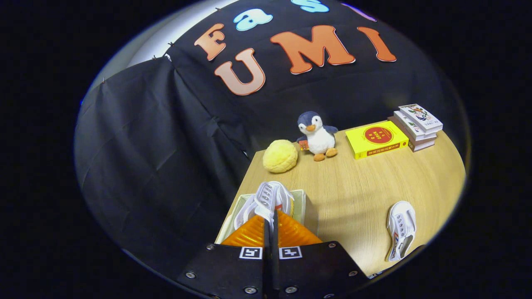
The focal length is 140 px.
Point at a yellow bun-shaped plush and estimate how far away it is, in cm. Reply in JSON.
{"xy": [280, 155], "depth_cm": 54.2}
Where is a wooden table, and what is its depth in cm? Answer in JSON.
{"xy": [365, 187], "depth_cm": 34.1}
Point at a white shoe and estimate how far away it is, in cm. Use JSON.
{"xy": [266, 201], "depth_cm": 14.8}
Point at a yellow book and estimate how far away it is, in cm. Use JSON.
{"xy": [376, 139], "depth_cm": 41.7}
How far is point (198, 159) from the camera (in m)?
0.830
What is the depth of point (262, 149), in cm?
106.2
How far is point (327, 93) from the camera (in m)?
0.581
